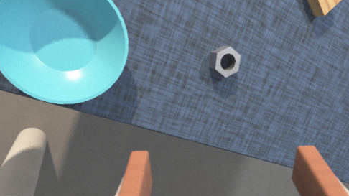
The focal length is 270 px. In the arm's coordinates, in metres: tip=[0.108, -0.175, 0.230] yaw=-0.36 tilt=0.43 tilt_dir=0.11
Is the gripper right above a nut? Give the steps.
Nut: pixel (231, 61)
Going straight down, the gripper lands at: (130, 83)
Error right in the image ≈ 0.125 m
Error up in the image ≈ 0.017 m
Image right, in the arm's axes = (cos(yaw), sin(yaw)) = (cos(-0.36), sin(-0.36)) = (0.936, -0.352)
Image up, in the arm's axes = (-sin(yaw), cos(yaw)) = (0.352, 0.936)
Move = error right * image right + error up * image up = 0.125 * (0.936, -0.352) + 0.017 * (0.352, 0.936) = (0.123, -0.028) m
Target = tip + move = (0.108, -0.175) + (0.123, -0.028) = (0.231, -0.203) m
Distance to move = sqrt(0.123^2 + (-0.028)^2) = 0.126 m
Lined up (within 0.02 m)? 0.126 >= 0.02, so no
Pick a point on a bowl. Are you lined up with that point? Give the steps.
Bowl: pixel (57, 41)
Going straight down, the gripper lands at: (130, 83)
Error right in the image ≈ -0.067 m
Error up in the image ≈ 0.050 m
Image right, in the arm's axes = (cos(yaw), sin(yaw)) = (cos(-0.36), sin(-0.36)) = (0.936, -0.352)
Image up, in the arm's axes = (-sin(yaw), cos(yaw)) = (0.352, 0.936)
Move = error right * image right + error up * image up = -0.067 * (0.936, -0.352) + 0.050 * (0.352, 0.936) = (-0.045, 0.070) m
Target = tip + move = (0.108, -0.175) + (-0.045, 0.070) = (0.063, -0.105) m
Distance to move = sqrt((-0.045)^2 + 0.070^2) = 0.083 m
Lined up (within 0.02 m)? 0.083 >= 0.02, so no
